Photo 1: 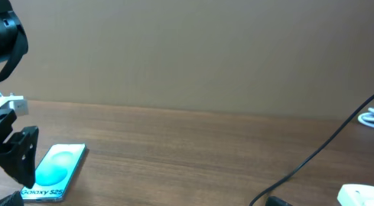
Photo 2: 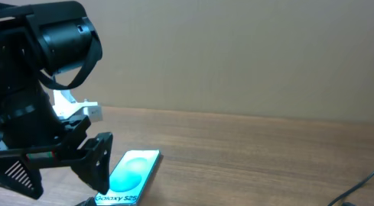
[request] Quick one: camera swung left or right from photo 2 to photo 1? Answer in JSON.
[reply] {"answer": "right"}
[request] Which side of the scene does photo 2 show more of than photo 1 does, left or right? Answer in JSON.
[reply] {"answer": "left"}
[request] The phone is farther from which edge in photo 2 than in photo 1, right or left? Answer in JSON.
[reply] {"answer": "left"}
